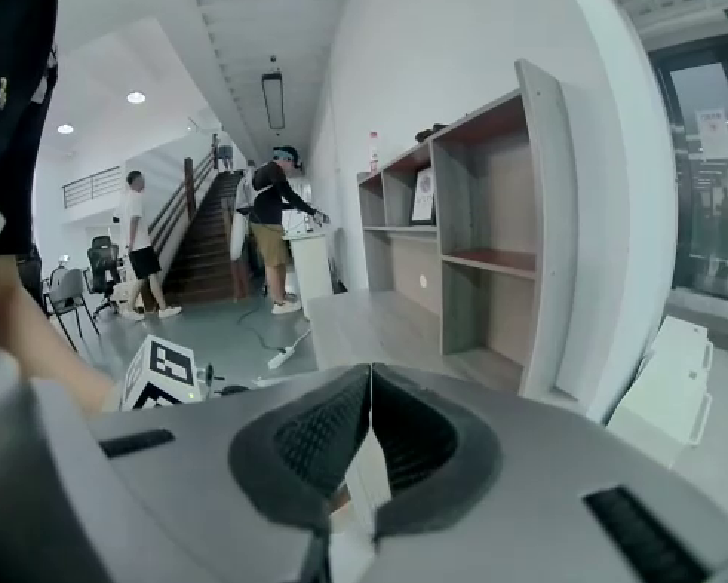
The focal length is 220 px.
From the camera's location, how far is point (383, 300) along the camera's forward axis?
1.043m

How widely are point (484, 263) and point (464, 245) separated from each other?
14.9 centimetres

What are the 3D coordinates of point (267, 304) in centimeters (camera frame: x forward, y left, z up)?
(249.1, 110.8, -17.0)

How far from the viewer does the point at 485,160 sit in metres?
0.433

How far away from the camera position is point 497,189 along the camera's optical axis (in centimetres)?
43.0

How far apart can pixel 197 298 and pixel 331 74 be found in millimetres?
3183

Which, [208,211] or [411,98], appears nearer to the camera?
[411,98]

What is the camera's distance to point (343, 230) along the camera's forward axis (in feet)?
6.428

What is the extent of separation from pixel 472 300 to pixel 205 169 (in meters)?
5.735

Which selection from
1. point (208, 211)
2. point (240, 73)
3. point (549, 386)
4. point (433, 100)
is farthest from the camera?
point (208, 211)

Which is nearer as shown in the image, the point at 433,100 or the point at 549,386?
the point at 549,386

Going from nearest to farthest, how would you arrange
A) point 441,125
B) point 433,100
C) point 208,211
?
point 441,125 → point 433,100 → point 208,211

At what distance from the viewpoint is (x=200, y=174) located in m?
3.809

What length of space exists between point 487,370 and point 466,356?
74 mm

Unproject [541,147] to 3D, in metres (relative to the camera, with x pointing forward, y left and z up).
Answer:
(0.217, -0.247, 0.190)

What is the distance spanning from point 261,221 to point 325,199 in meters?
0.997

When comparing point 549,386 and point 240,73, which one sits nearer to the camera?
point 549,386

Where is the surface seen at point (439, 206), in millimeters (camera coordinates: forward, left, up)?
(468, -173, 190)

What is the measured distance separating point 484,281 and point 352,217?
126.8 cm

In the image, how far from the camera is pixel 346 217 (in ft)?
5.828

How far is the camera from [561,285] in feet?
0.966

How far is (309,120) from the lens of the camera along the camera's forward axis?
285.2 cm

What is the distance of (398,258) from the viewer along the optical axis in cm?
102.8
